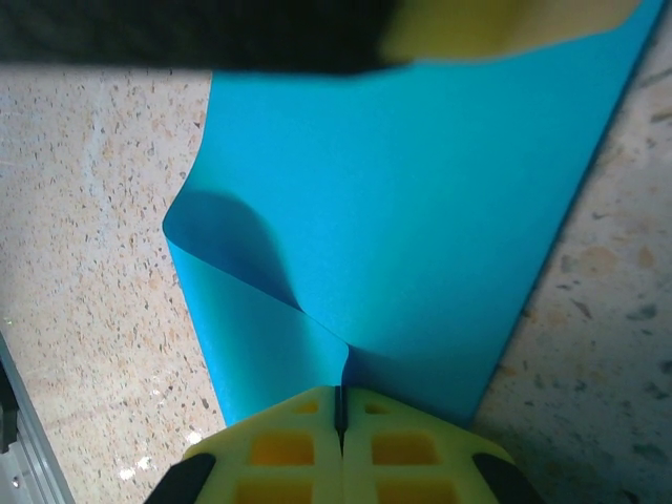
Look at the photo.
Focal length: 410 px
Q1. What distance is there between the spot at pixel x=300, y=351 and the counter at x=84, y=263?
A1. ~14.6 cm

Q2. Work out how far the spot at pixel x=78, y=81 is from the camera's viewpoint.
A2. ~17.1 cm

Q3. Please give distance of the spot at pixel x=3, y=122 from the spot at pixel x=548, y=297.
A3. ~31.8 cm

